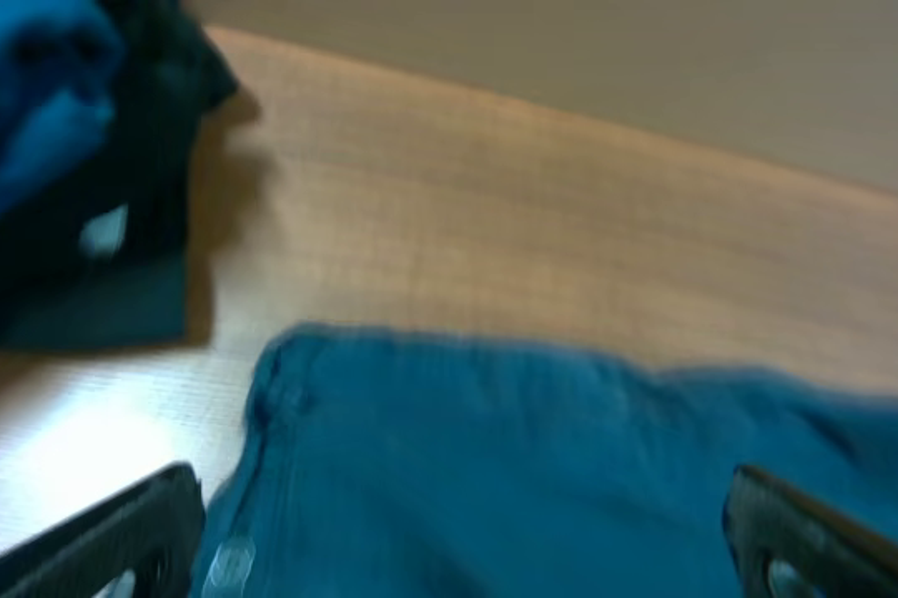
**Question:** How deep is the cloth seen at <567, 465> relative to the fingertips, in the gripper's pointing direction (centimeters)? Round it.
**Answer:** 15cm

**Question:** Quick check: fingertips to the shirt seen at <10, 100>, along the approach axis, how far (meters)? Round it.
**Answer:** 0.15m

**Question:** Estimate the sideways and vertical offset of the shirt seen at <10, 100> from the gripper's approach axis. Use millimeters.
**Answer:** 180mm to the left / 50mm up

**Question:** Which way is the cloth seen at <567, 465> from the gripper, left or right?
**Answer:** right

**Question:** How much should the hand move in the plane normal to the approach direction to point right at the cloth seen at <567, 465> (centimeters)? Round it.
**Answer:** 5cm to the right / 14cm down

